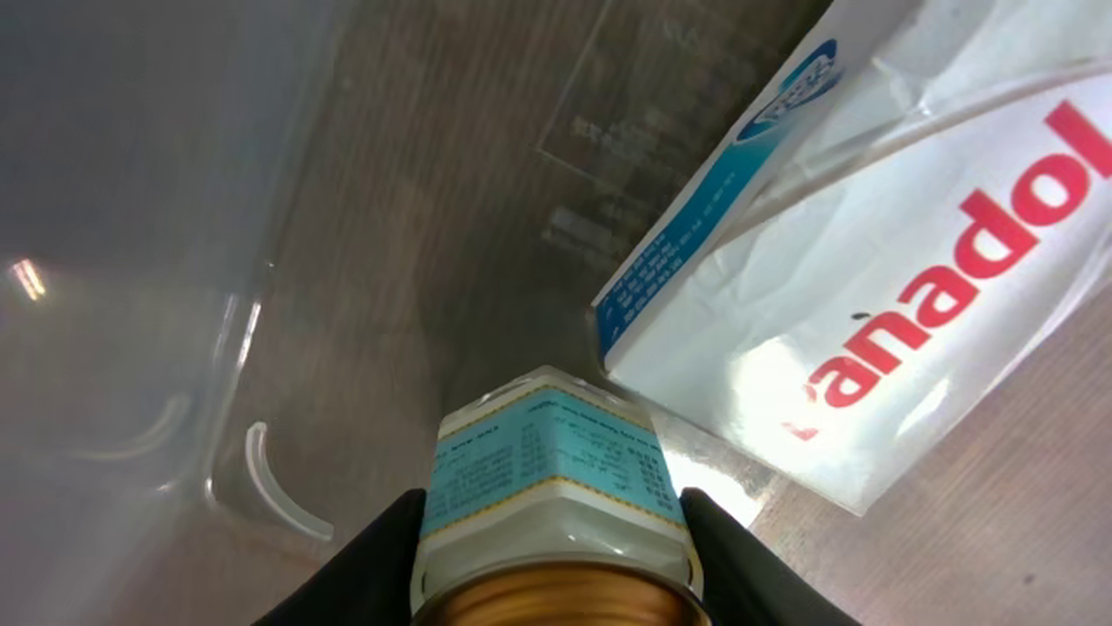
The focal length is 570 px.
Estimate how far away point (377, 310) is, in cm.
10.1
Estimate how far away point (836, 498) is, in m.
0.081
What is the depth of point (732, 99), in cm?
8.7
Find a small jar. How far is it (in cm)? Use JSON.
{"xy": [553, 529], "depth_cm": 6.8}
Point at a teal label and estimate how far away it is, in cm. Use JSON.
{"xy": [549, 437], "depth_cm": 7.8}
